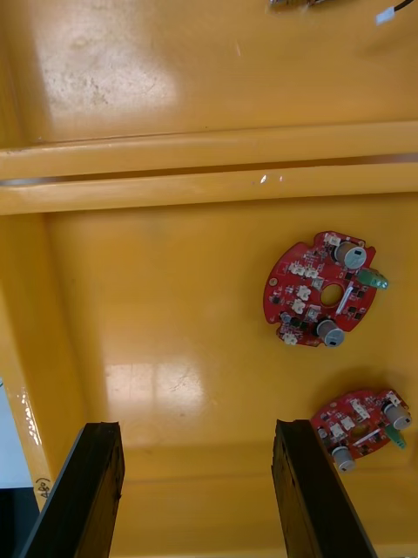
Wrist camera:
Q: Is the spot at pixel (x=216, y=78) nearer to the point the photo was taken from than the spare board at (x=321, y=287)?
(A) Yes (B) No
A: (A)
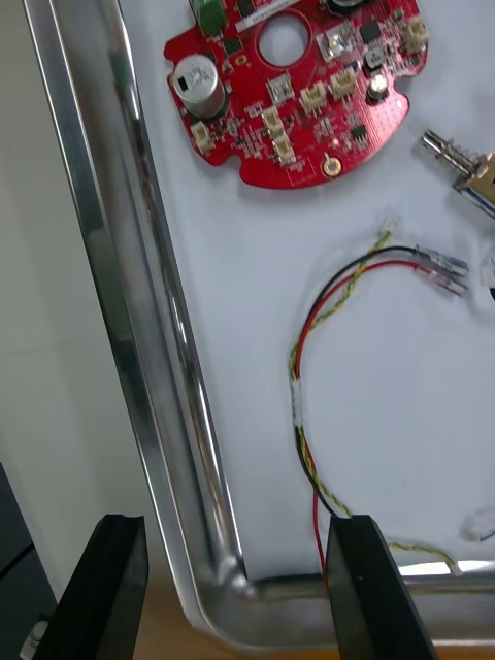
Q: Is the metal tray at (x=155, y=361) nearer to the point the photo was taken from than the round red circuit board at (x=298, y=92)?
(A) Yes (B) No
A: (B)
